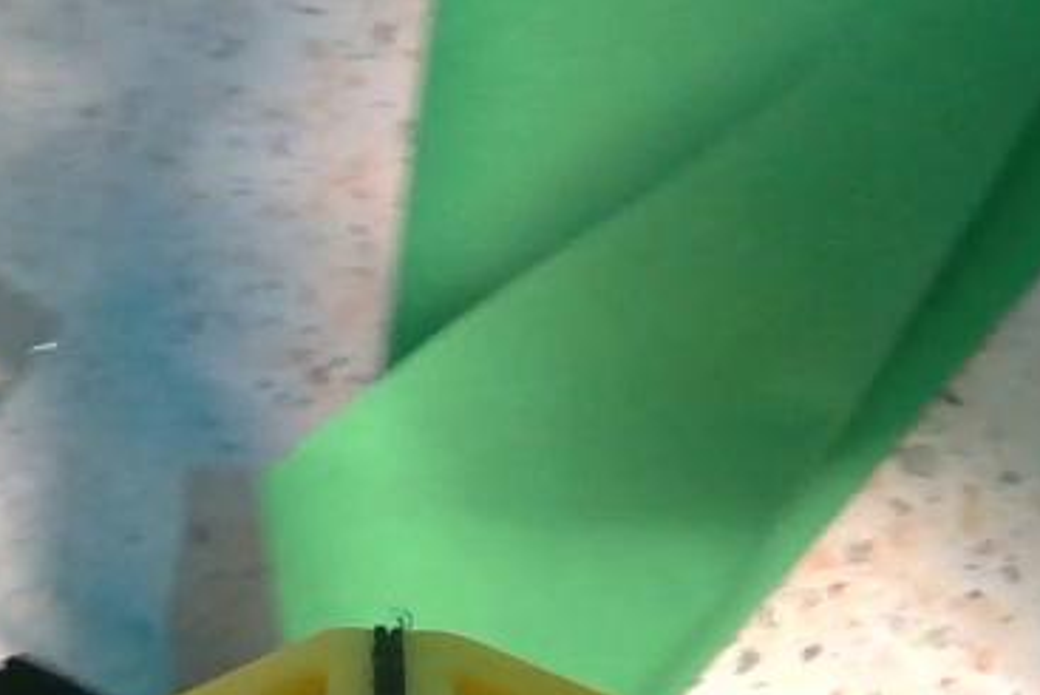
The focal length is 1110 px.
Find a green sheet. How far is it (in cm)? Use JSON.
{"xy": [743, 182], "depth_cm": 11.6}
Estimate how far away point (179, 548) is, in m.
0.189
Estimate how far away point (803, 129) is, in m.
0.111
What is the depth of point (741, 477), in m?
0.119
